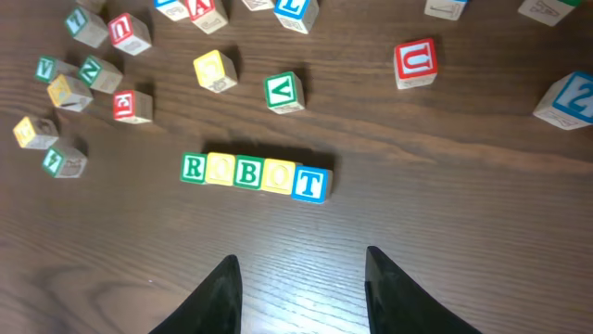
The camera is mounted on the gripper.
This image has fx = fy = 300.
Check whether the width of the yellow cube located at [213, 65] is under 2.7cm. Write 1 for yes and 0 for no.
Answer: 0
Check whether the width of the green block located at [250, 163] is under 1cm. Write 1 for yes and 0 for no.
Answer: 0
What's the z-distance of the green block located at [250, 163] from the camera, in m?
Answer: I'd estimate 0.29m.
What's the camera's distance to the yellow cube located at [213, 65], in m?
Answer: 0.30m, roughly.
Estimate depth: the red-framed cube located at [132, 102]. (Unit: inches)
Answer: I'd estimate 13in.
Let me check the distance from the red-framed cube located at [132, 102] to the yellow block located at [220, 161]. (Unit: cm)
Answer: 13cm
